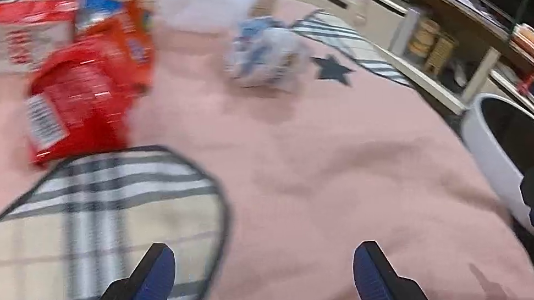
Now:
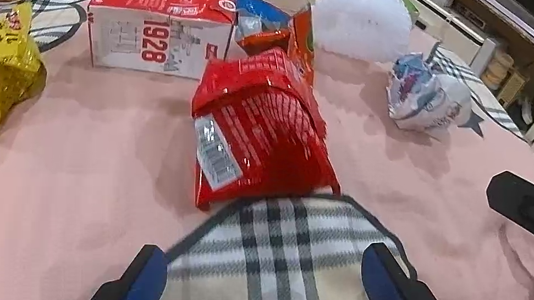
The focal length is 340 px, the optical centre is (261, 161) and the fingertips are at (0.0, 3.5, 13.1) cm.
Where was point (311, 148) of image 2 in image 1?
[106, 106]
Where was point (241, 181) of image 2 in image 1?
[63, 141]
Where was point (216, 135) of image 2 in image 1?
[44, 109]
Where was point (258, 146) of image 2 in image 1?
[72, 112]
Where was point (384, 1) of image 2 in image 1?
out of view
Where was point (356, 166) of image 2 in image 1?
[181, 122]
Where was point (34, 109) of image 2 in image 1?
out of view
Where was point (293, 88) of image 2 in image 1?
[96, 60]
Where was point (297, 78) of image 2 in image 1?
[111, 53]
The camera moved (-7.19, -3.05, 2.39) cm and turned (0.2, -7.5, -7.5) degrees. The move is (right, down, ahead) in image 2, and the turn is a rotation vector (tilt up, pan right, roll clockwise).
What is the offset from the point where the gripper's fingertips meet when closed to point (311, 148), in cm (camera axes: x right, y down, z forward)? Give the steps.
Match in image 1: (106, 106)
Lens distortion: too large to triangulate
Depth: about 14.7 cm
Right of the camera = (x - centre x) * depth / focal length = (311 - 261) * 14.7 / 340 = 2.2 cm
Down from the camera = (y - centre y) * depth / focal length = (148 - 161) * 14.7 / 340 = -0.6 cm
Offset = (right, down, depth) - fingertips = (2.2, -0.6, 14.7) - (0.0, 3.5, 13.1) = (2.2, -4.1, 1.6) cm
Between the fingers? no
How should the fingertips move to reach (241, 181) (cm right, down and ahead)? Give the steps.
Match in image 1: (63, 141)
Lens distortion: too large to triangulate
Depth: about 14.5 cm
Right of the camera = (x - centre x) * depth / focal length = (241 - 261) * 14.5 / 340 = -0.9 cm
Down from the camera = (y - centre y) * depth / focal length = (181 - 161) * 14.5 / 340 = 0.9 cm
Offset = (right, down, depth) - fingertips = (-0.9, 0.9, 14.5) - (0.0, 3.5, 13.1) = (-0.9, -2.6, 1.4) cm
Between the fingers? no
